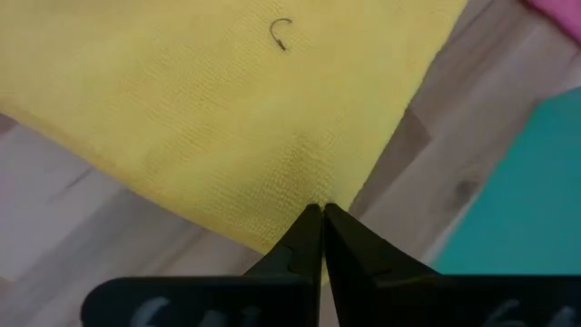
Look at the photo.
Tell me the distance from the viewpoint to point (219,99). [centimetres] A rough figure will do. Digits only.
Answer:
12
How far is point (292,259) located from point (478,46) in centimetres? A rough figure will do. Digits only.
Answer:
18
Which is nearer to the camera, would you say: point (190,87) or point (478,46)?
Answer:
point (190,87)
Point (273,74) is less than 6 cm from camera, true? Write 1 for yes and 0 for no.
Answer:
0
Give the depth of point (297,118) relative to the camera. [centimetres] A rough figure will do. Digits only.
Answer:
12
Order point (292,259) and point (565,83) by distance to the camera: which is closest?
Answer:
point (292,259)
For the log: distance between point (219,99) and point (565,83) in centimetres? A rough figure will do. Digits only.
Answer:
22
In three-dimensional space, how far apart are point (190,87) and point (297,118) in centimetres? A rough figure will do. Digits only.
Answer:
5
